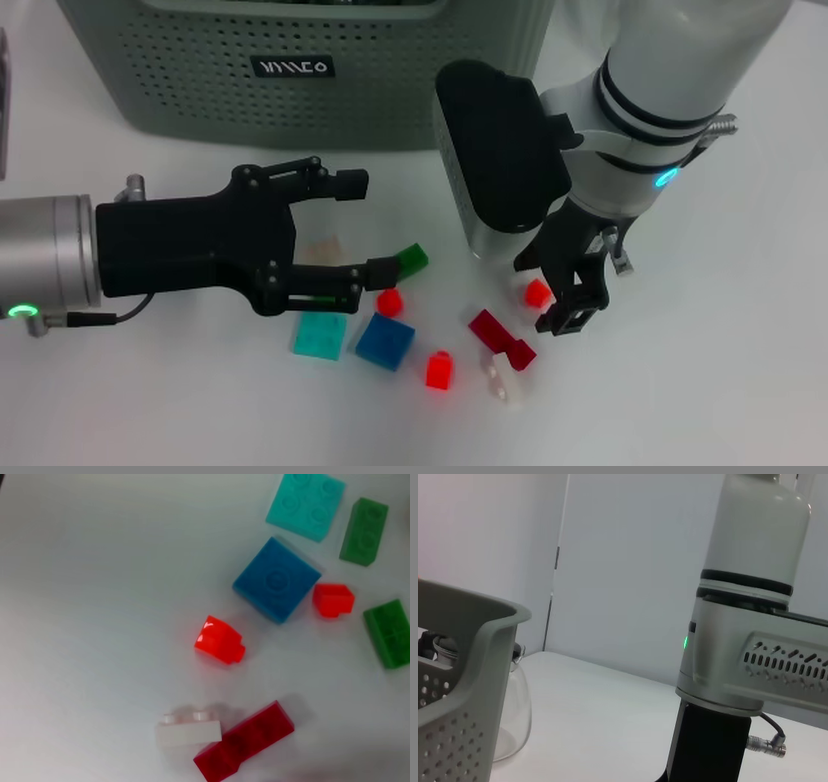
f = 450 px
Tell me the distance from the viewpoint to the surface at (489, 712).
11.2 inches
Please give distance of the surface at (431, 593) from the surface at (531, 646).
21.4 inches
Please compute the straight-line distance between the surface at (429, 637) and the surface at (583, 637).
17.4 inches
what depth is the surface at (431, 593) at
13.6 inches
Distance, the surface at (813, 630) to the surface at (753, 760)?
14.8 inches
